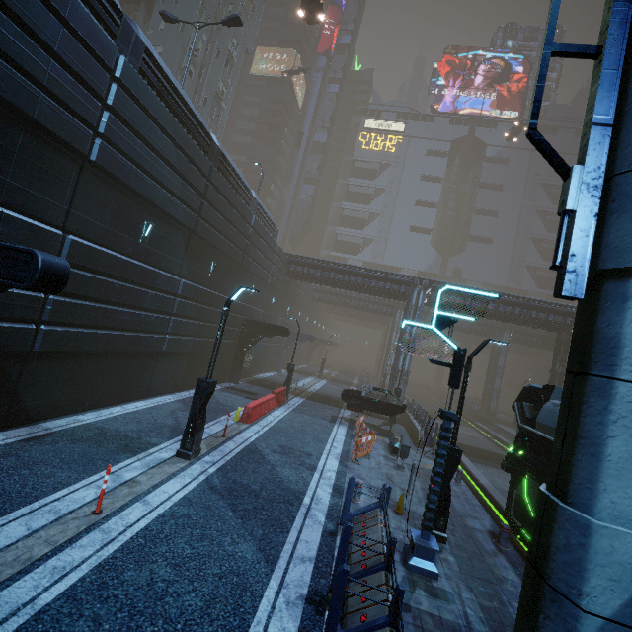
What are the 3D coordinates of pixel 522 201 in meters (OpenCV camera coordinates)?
(43.70, -24.09, 66.75)

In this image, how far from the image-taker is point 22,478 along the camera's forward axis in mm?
7117

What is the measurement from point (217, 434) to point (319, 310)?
143 ft

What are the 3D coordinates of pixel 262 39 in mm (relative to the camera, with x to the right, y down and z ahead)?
(-10496, -54018, 61625)

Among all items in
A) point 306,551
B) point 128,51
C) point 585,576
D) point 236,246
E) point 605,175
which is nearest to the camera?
point 585,576

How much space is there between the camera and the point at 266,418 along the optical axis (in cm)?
1645

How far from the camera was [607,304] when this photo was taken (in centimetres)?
273

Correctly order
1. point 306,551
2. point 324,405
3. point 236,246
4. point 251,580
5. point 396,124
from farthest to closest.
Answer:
point 396,124 → point 324,405 → point 236,246 → point 306,551 → point 251,580

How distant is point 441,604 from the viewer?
6.25m

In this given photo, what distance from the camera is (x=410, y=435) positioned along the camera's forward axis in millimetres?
19797

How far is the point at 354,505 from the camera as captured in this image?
941 centimetres

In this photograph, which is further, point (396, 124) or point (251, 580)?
point (396, 124)

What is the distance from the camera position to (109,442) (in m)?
9.74

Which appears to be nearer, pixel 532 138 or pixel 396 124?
pixel 532 138

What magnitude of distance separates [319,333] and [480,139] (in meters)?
55.8

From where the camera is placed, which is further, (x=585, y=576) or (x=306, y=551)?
(x=306, y=551)

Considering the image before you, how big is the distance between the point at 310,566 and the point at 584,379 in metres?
6.37

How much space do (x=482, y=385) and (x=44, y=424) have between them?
274 ft

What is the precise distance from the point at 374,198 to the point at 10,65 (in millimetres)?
71311

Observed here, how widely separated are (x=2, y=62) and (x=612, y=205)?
11719mm

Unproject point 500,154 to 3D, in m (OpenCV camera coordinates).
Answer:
(39.96, -35.03, 68.56)

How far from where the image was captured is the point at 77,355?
1090 centimetres

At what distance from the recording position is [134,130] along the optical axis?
11.0 metres
